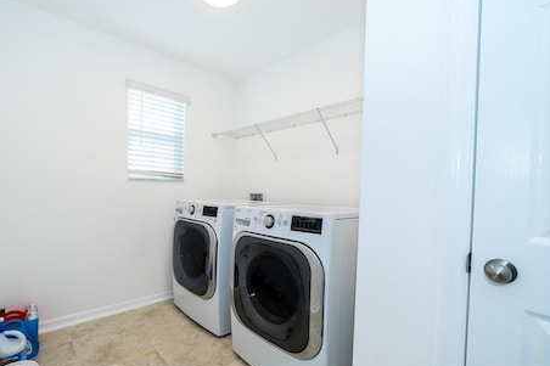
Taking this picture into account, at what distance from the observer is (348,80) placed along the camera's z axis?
2.29 m

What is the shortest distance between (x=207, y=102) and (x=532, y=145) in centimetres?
256

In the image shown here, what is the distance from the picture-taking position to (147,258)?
89.9 inches

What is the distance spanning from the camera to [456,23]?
2.99 feet

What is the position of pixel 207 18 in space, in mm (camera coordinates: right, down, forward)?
(-549, -1252, 2003)

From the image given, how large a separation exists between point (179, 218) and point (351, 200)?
145 centimetres

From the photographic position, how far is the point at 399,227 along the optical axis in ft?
3.19

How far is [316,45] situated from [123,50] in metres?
1.71

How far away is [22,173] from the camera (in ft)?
5.29

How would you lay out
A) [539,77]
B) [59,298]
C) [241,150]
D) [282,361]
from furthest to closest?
[241,150], [59,298], [282,361], [539,77]

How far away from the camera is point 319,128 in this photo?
2.43 metres

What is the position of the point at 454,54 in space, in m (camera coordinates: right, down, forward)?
(0.51, -0.38, 0.91)

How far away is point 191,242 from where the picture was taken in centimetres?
210

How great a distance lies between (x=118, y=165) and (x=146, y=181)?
287 mm

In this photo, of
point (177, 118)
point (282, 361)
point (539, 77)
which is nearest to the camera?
point (539, 77)

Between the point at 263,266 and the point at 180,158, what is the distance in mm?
1573

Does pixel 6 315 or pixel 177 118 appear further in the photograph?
pixel 177 118

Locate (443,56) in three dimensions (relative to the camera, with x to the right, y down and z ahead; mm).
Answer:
(496, -385, 929)

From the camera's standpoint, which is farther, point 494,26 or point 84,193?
point 84,193

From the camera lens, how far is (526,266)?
853 mm

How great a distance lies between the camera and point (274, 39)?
236 centimetres

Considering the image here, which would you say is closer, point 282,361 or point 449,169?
point 449,169

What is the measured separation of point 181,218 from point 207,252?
452 millimetres
